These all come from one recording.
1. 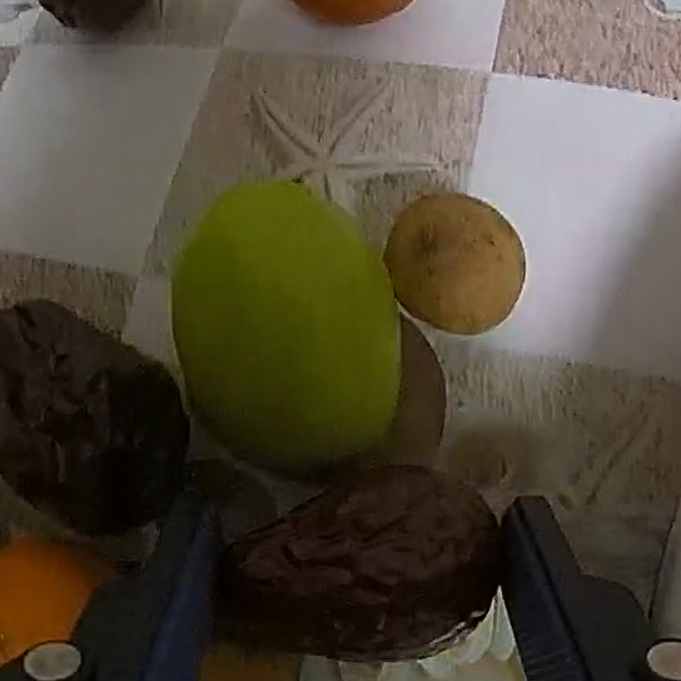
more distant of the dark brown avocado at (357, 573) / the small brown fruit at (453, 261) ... The small brown fruit
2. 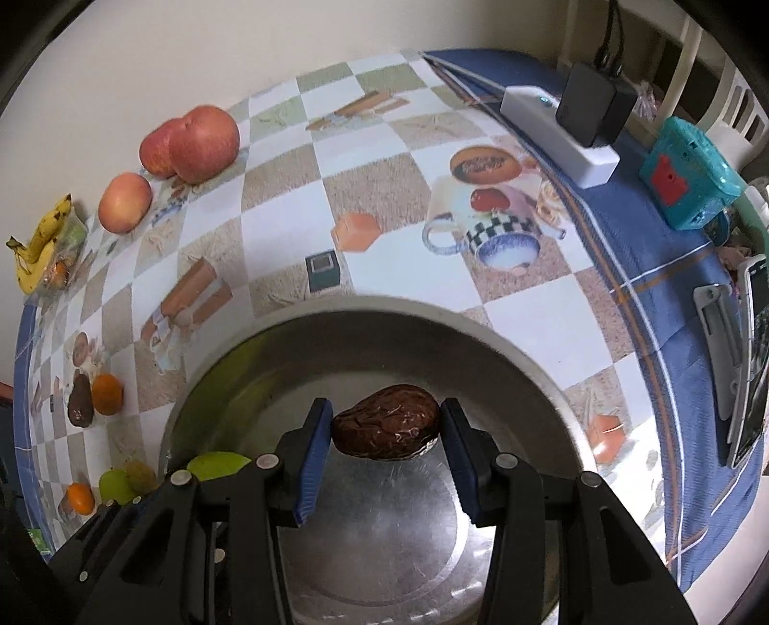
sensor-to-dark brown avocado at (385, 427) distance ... 103 mm
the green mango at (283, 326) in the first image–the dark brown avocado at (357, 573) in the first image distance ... 39 mm
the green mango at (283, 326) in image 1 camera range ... 118 mm
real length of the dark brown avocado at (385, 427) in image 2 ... 41 mm
